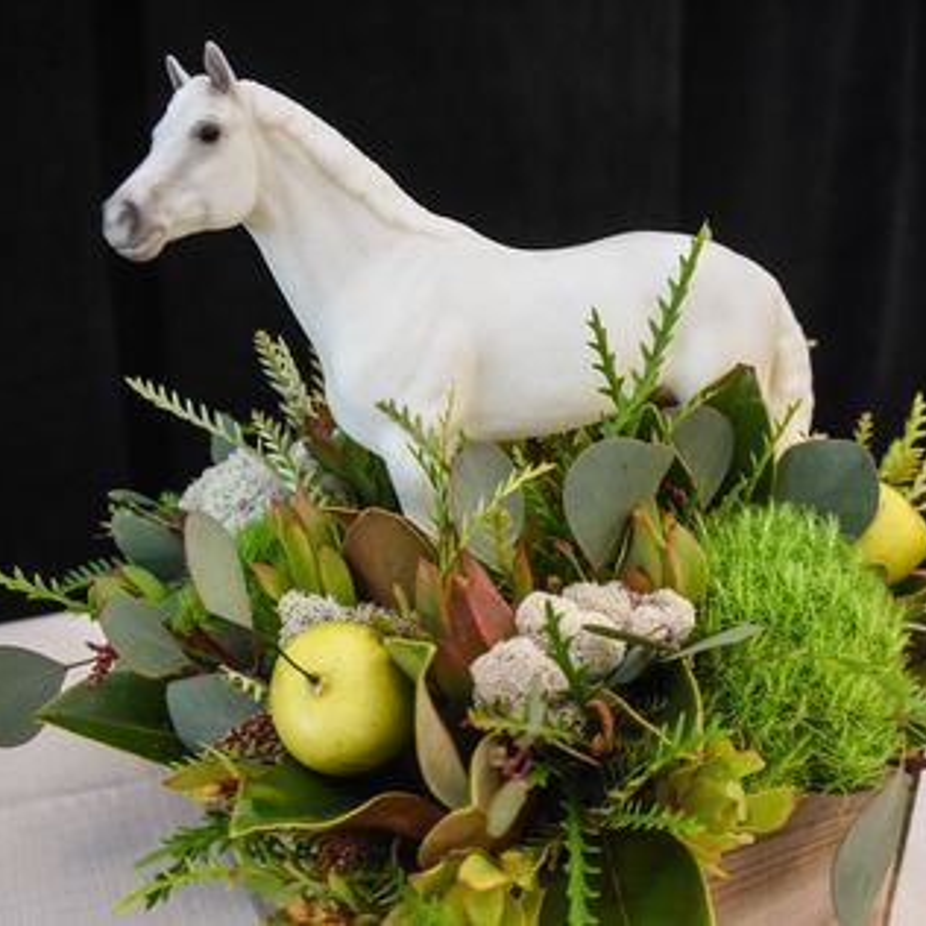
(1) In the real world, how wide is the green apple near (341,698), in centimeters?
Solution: around 5.5 cm
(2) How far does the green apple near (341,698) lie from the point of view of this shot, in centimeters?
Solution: around 59.1 cm
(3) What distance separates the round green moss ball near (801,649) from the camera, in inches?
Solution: around 23.8 in
